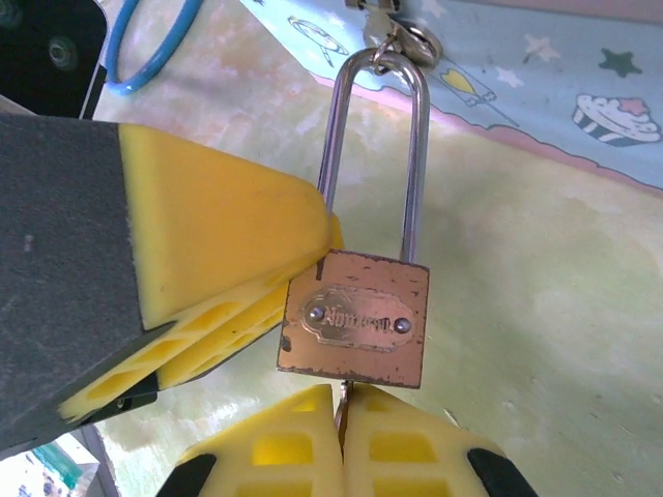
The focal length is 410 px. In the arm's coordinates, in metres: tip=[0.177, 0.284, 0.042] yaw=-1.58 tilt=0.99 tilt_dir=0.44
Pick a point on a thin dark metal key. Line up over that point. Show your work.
Thin dark metal key: pixel (343, 413)
Spot straight below the gripper: (402, 410)
Error right in the image ≈ 0.009 m (as if seen from straight overhead; perspective puts the point's pixel left of the landing spot)
Error up in the image ≈ -0.002 m
Image right, in the arm's axes = (cos(yaw), sin(yaw)) = (cos(-1.58), sin(-1.58)) = (-0.009, -1.000)
Image up, in the arm's axes = (-sin(yaw), cos(yaw)) = (1.000, -0.009)
Move = error right * image right + error up * image up = 0.009 * (-0.009, -1.000) + (-0.002) * (1.000, -0.009) = (-0.002, -0.009) m
New position = tip + move = (0.177, 0.284) + (-0.002, -0.009) = (0.175, 0.275) m
Length of the move = sqrt((-0.002)^2 + (-0.009)^2) = 0.009 m
Lined up before moving (within 0.02 m)? 0.009 < 0.02, so yes
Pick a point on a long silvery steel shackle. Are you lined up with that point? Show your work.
Long silvery steel shackle: pixel (375, 155)
Spot straight below the gripper: (402, 410)
Error right in the image ≈ -0.001 m
Error up in the image ≈ 0.088 m
Image right, in the arm's axes = (cos(yaw), sin(yaw)) = (cos(-1.58), sin(-1.58)) = (-0.009, -1.000)
Image up, in the arm's axes = (-sin(yaw), cos(yaw)) = (1.000, -0.009)
Move = error right * image right + error up * image up = -0.001 * (-0.009, -1.000) + 0.088 * (1.000, -0.009) = (0.088, 0.000) m
New position = tip + move = (0.177, 0.284) + (0.088, 0.000) = (0.265, 0.284) m
Length of the move = sqrt(0.088^2 + 0.000^2) = 0.088 m
Lined up (within 0.02 m)? 0.088 >= 0.02, so no
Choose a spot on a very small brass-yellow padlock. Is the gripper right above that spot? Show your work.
Very small brass-yellow padlock: pixel (354, 319)
Spot straight below the gripper: (402, 410)
Error right in the image ≈ 0.013 m (as if seen from straight overhead; perspective puts the point's pixel left of the landing spot)
Error up in the image ≈ 0.015 m
Image right, in the arm's axes = (cos(yaw), sin(yaw)) = (cos(-1.58), sin(-1.58)) = (-0.009, -1.000)
Image up, in the arm's axes = (-sin(yaw), cos(yaw)) = (1.000, -0.009)
Move = error right * image right + error up * image up = 0.013 * (-0.009, -1.000) + 0.015 * (1.000, -0.009) = (0.015, -0.013) m
New position = tip + move = (0.177, 0.284) + (0.015, -0.013) = (0.192, 0.271) m
Length of the move = sqrt(0.015^2 + (-0.013)^2) = 0.01985 m
Lined up (within 0.02 m)? 0.01985 < 0.02, so yes
